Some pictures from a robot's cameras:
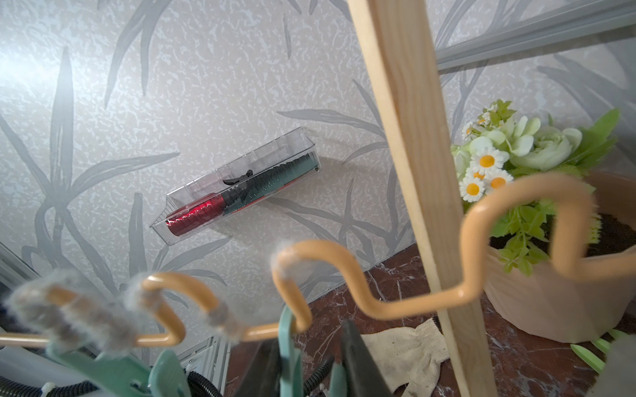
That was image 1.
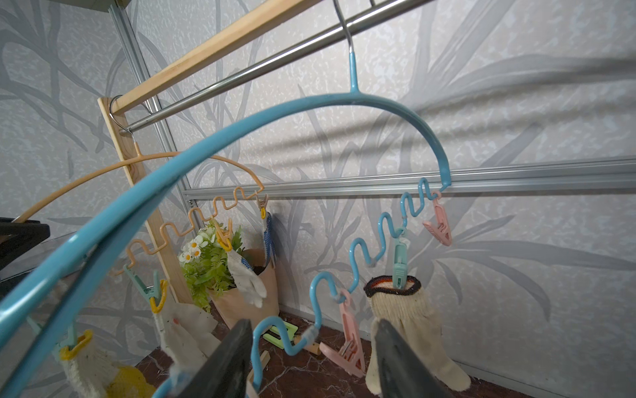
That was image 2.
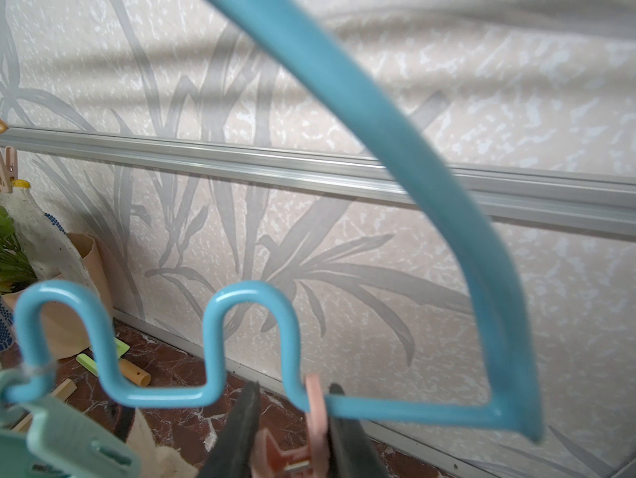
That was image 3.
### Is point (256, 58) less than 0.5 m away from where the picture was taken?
Yes.

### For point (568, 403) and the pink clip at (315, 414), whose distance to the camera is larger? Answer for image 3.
Point (568, 403).

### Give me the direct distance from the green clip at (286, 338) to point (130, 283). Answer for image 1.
0.704 m.

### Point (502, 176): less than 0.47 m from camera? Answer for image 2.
Yes.

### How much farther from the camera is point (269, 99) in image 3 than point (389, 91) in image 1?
0.194 m.

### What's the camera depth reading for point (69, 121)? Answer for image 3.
0.400 m.

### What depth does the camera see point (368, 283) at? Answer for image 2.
0.208 m.

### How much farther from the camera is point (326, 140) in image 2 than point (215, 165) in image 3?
0.189 m.

